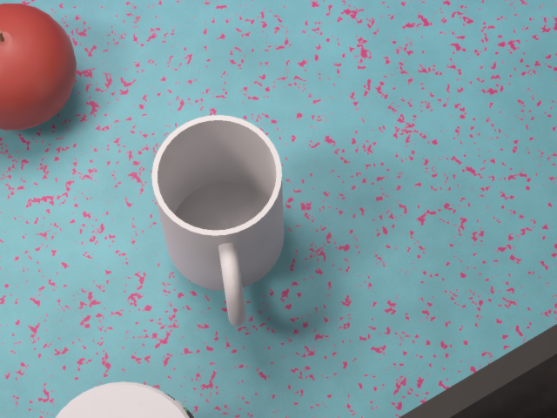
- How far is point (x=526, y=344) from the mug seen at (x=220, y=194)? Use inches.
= 10.6
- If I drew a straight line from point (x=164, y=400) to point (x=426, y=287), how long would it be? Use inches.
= 7.8
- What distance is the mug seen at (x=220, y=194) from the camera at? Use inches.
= 39.2
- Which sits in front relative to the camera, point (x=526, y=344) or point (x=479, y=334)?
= point (x=526, y=344)
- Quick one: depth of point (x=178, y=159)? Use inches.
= 37.0
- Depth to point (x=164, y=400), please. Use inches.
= 33.5
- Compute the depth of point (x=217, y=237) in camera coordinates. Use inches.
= 35.1
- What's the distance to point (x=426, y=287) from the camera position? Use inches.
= 38.4
